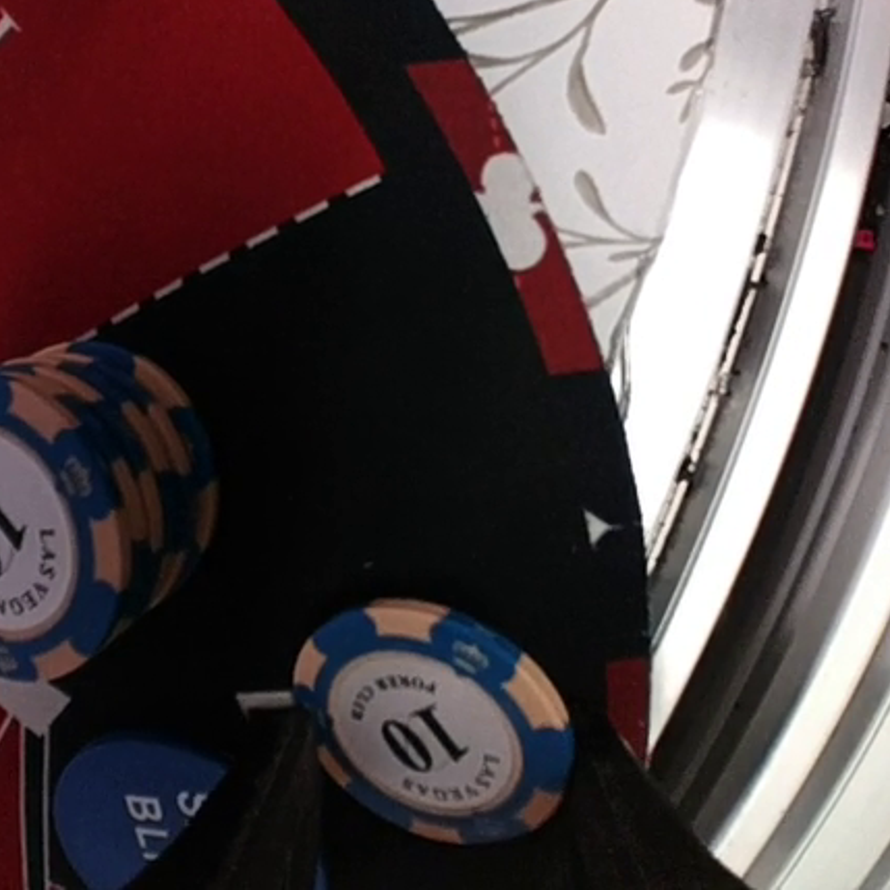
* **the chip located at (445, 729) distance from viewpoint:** 84 mm
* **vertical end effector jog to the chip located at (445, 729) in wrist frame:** up: 10 mm
